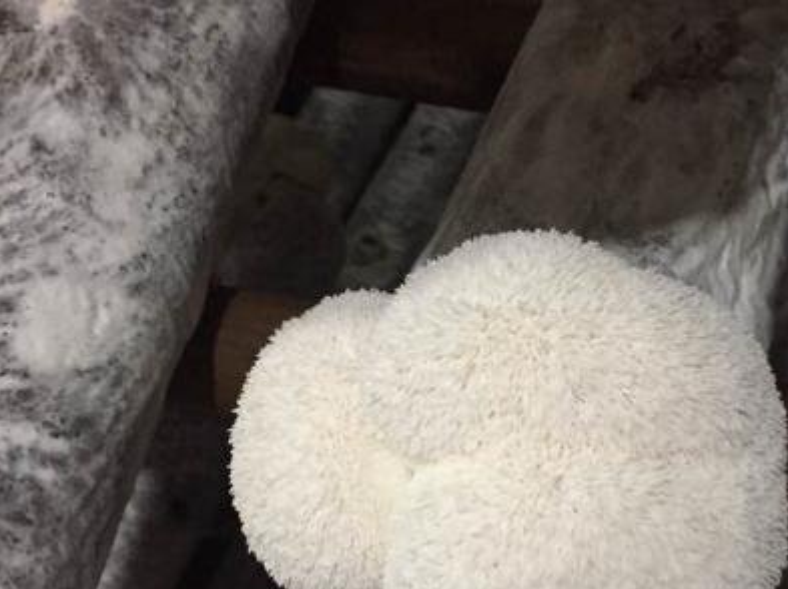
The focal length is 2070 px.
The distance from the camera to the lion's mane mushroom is 60 centimeters.
